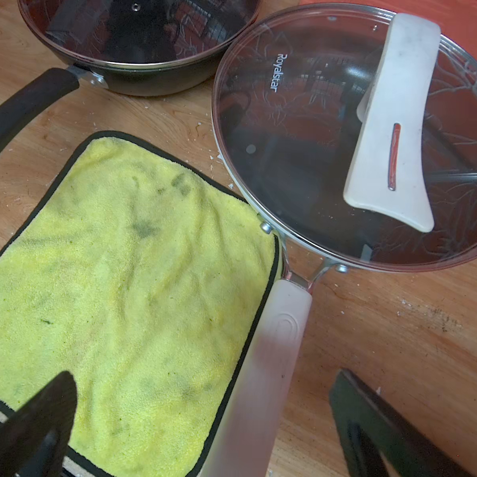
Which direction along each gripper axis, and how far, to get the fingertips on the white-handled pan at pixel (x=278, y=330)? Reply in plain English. You'd move 49 millimetres right, 50 millimetres down and 73 millimetres forward.
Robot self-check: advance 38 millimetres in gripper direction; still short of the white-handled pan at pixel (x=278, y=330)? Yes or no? Yes.
